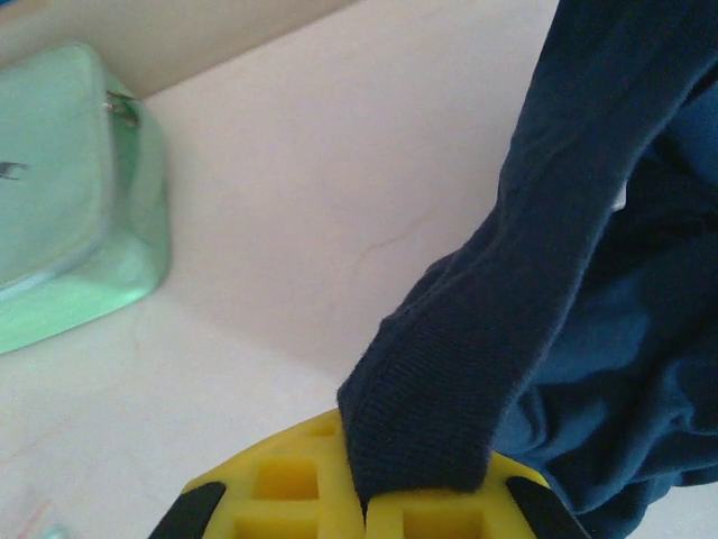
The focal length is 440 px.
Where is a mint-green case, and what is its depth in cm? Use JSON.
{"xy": [83, 201], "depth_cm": 35.6}
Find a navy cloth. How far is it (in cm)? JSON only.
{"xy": [482, 348], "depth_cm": 6.8}
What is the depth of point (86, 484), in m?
0.361
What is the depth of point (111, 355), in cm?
40.0
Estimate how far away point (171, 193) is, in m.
0.454
